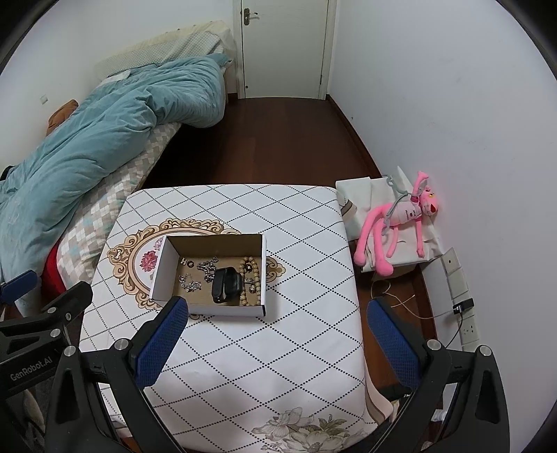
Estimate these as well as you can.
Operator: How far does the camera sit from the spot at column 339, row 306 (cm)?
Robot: 36 cm
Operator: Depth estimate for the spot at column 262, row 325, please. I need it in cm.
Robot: 34 cm
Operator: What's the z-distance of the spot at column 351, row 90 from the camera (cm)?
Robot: 134 cm
